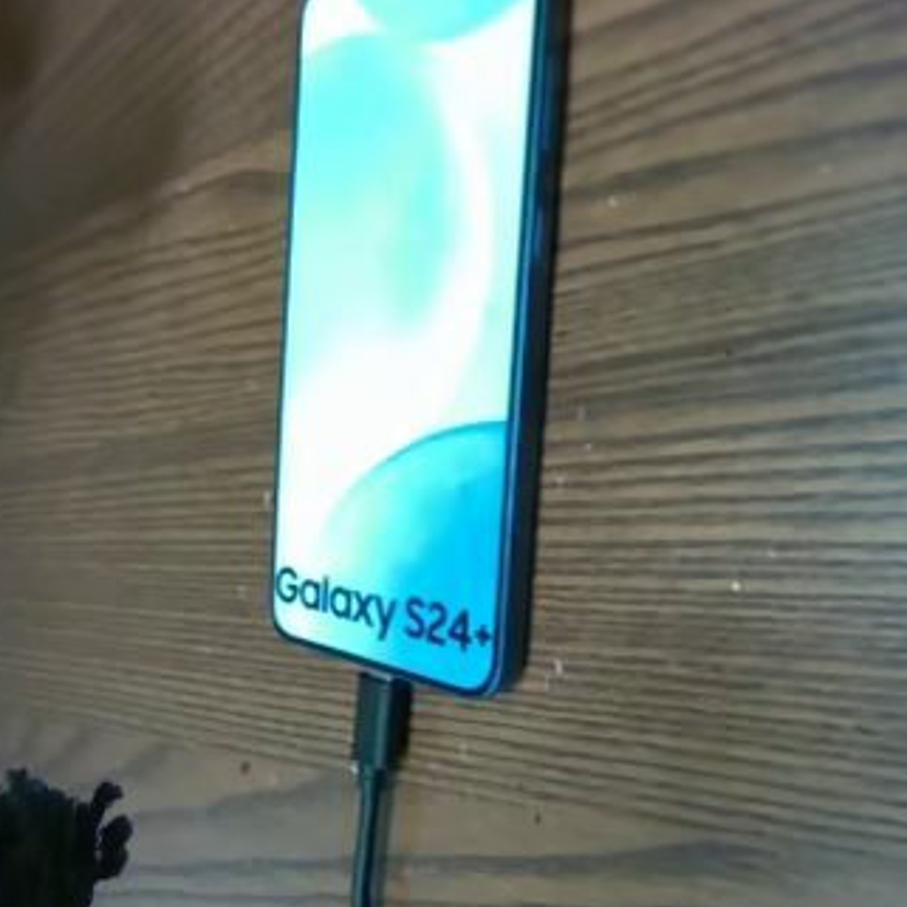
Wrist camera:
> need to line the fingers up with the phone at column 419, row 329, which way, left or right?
left
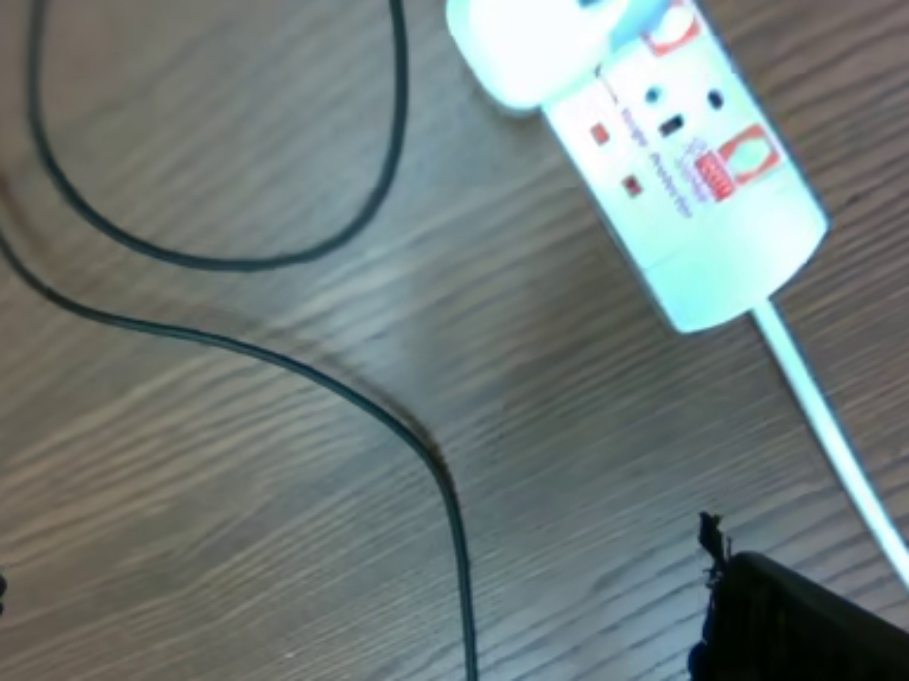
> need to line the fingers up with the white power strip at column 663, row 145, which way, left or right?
right
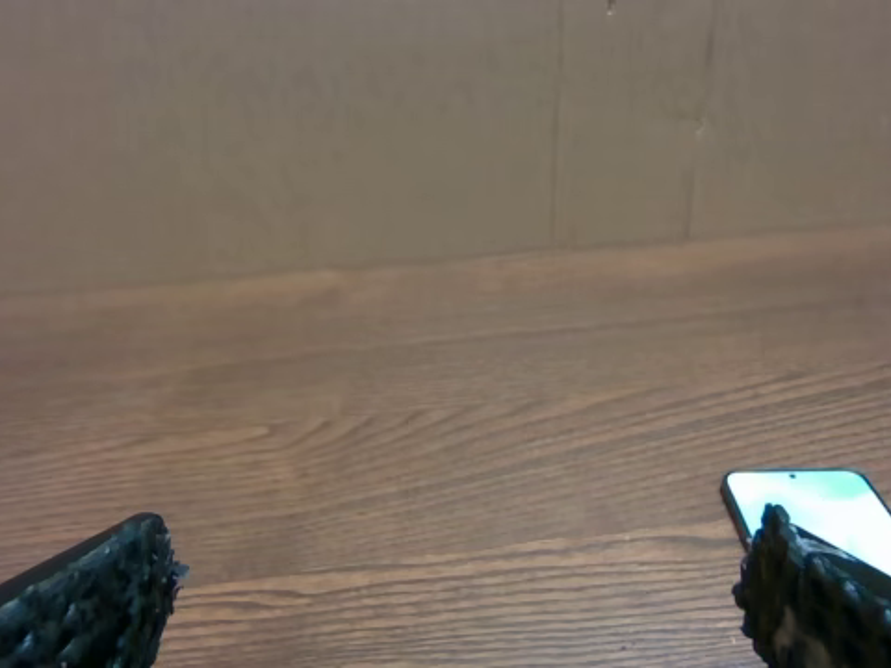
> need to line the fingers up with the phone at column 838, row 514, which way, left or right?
right
